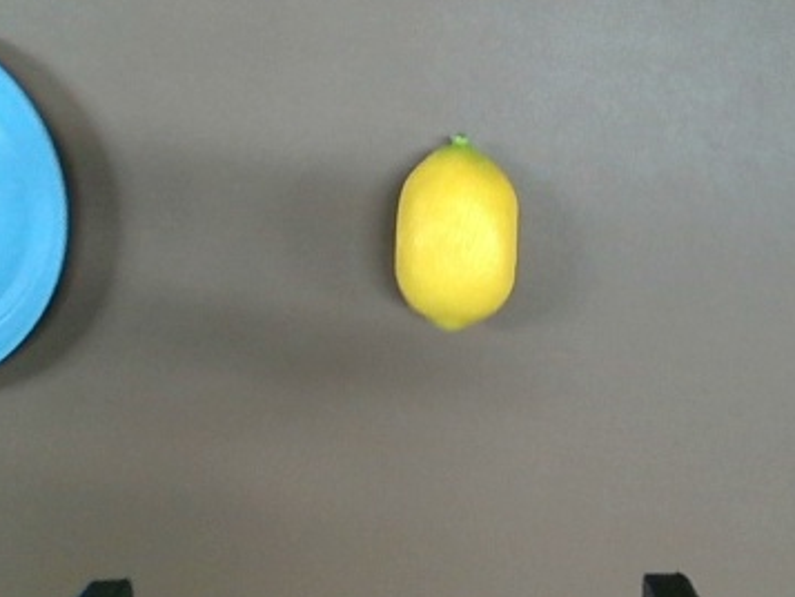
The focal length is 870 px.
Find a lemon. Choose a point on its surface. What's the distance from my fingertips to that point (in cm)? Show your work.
Where the fingertips would meet: at (391, 586), depth ≈ 16.4 cm
Lemon: at (455, 241), depth ≈ 38.7 cm
Ahead = object depth - fingertip depth = 38.7 - 16.4 = 22.3 cm
Right of the fingertips ≈ 1.4 cm
Down from the fingertips ≈ -7.4 cm
Total distance = √(ahead² + right² + down²) = √(22.3² + 1.4² + (-7.4)²) = 23.5 cm
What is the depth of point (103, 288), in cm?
46.1
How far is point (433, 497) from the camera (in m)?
0.472
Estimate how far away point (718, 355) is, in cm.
45.3
